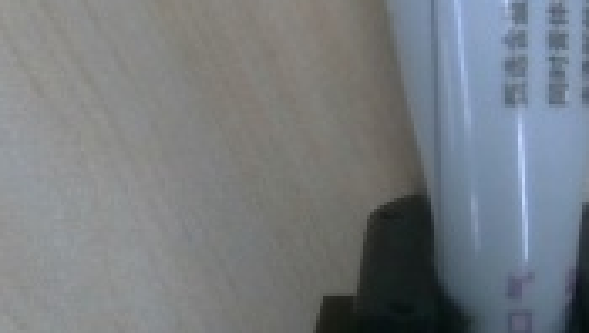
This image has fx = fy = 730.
Compute the depth of the spot at pixel <122, 183> in camera coordinates.
(A) 11.7 centimetres
(B) 7.1 centimetres
=> A
Depth of the spot at pixel <200, 297> from the viewer?
(A) 5.8 centimetres
(B) 23.9 centimetres
(C) 11.8 centimetres
(D) 48.4 centimetres
=> C
Please report the distance between the lens and the spot at pixel <132, 193>.
(A) 23.9 centimetres
(B) 5.7 centimetres
(C) 2.8 centimetres
(D) 11.7 centimetres
=> D
What's the range from the camera to the spot at pixel <452, 82>?
(A) 16.3 centimetres
(B) 10.8 centimetres
(C) 7.2 centimetres
=> C
closer one? the spot at pixel <45, 301> / the spot at pixel <560, 15>
(A) the spot at pixel <560, 15>
(B) the spot at pixel <45, 301>
=> A
